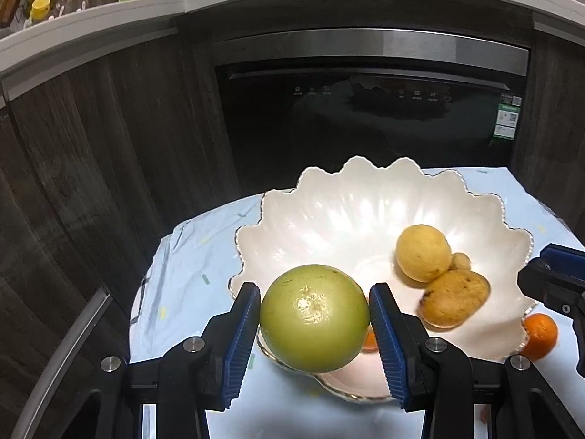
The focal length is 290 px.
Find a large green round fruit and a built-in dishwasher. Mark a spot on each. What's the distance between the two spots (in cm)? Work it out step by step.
Large green round fruit: at (314, 318), depth ~ 9.8 cm
Built-in dishwasher: at (375, 115), depth ~ 49.8 cm
Offset in the image plane ~ 24.1 cm
Depth offset = 49.8 - 9.8 = 40.0 cm
Total distance = sqrt(offset in the image plane**2 + depth offset**2) = sqrt(24.1**2 + 40.0**2) = 46.7 cm
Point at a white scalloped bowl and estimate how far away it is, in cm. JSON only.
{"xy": [318, 215], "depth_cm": 33.1}
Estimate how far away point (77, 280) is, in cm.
31.6
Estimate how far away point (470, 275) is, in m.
0.239
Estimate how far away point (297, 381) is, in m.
0.214
